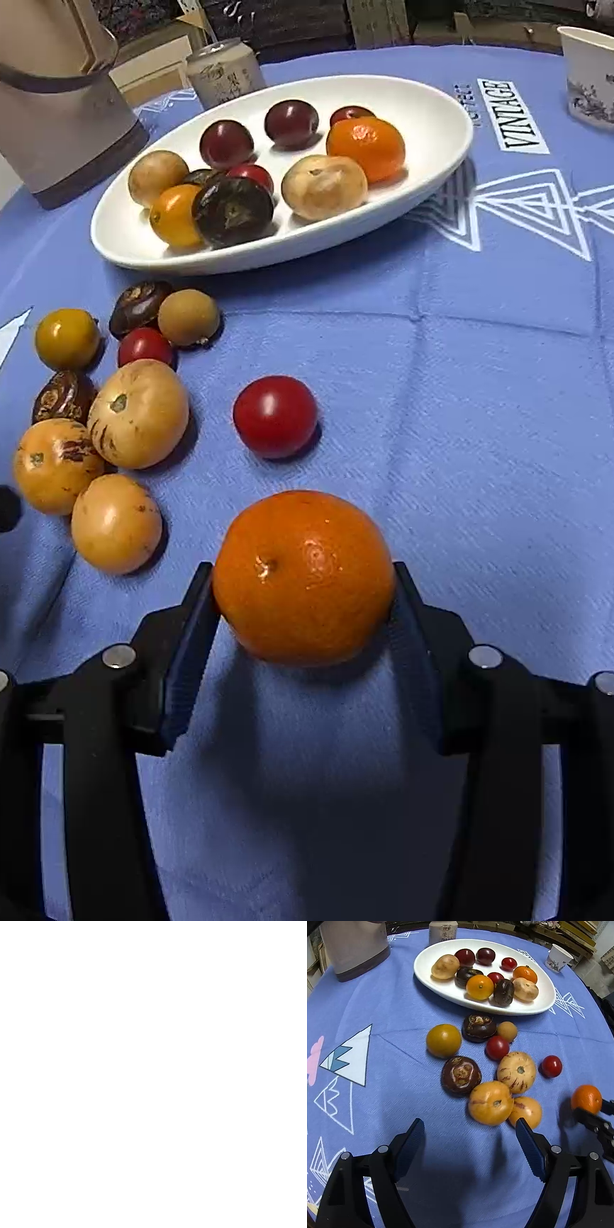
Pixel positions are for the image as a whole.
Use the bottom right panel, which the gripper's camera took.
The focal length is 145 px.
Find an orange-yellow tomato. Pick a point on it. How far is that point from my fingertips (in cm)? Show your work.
Where the fingertips would meet: pixel (470, 1119), depth: about 13.1 cm
Orange-yellow tomato: pixel (490, 1103), depth: about 12.7 cm
Forward = object depth - fingertip depth = 12.7 - 13.1 = -0.4 cm
Right of the fingertips: about 1.8 cm
Down from the fingertips: about -1.6 cm
Straight-line distance = sqrt(forward^2 + right^2 + down^2) = sqrt((-0.4)^2 + 1.8^2 + (-1.6)^2) = 2.4 cm
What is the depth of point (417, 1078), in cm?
15.5
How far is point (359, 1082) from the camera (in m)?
0.141
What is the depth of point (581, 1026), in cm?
23.4
